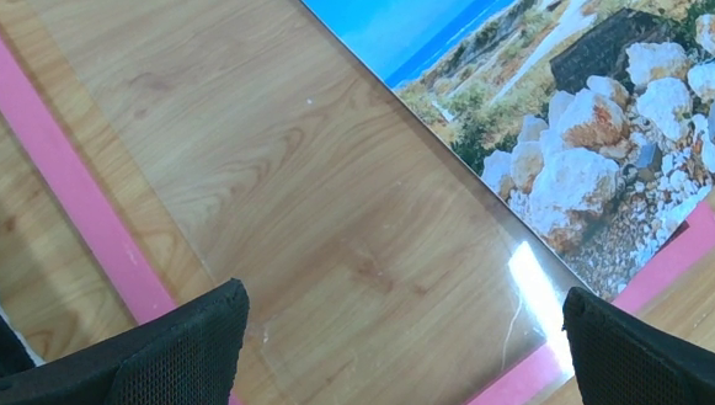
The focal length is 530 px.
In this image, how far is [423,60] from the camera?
0.353 meters

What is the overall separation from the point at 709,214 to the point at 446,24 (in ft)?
0.715

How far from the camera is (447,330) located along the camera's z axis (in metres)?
0.324

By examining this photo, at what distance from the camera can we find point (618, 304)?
0.317 metres

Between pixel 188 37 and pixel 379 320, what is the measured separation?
0.216 metres

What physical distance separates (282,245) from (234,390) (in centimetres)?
8.9

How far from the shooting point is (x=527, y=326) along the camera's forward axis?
32.8 centimetres

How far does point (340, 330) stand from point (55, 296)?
0.163 m

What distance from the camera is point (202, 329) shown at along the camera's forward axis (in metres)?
0.121

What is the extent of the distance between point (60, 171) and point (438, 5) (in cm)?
25.3

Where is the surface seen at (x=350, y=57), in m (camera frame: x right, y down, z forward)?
(-0.004, -0.096, 0.358)

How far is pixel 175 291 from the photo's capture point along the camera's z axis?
319 mm

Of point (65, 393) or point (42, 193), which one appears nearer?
point (65, 393)

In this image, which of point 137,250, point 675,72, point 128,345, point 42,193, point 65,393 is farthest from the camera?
point 675,72

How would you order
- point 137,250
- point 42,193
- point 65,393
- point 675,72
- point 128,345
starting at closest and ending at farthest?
1. point 65,393
2. point 128,345
3. point 137,250
4. point 42,193
5. point 675,72

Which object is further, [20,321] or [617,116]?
[617,116]

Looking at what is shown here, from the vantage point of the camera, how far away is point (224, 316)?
0.446 ft

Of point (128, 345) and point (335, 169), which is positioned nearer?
point (128, 345)

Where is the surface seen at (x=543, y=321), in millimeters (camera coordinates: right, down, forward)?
(119, 76, 328)

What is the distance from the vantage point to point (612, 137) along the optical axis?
33.9 centimetres

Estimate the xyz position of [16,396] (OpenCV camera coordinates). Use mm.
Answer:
(-47, 27, 75)

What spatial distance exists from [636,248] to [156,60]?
0.326m

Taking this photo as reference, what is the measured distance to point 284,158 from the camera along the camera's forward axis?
341 millimetres
